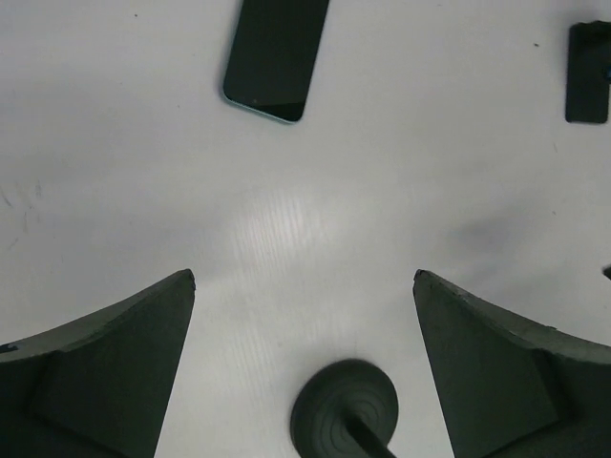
Input: Am I right that the surface at (298, 19) is closer to the camera than the surface at (467, 213), or not? Answer yes or no.
Output: yes
Input: Which is nearer to us in this shot, the surface at (255, 60) or the surface at (340, 437)?
Output: the surface at (255, 60)
Input: Depth to the surface at (449, 64), please. Give it in inches. Roughly is fine. Don't use digits.
Output: fifteen inches
Input: Say the depth of the surface at (433, 73). Give it in inches. Roughly is fine. Don't use digits.
Output: fifteen inches
Input: depth from camera for the surface at (240, 389)
Give it in inches. Roughly is fine. Don't use digits.
Output: thirteen inches
Input: Calculate the distance from the surface at (240, 389) to the surface at (433, 73). Give it in inches. Roughly is fine. Don't use digits.
Output: fourteen inches
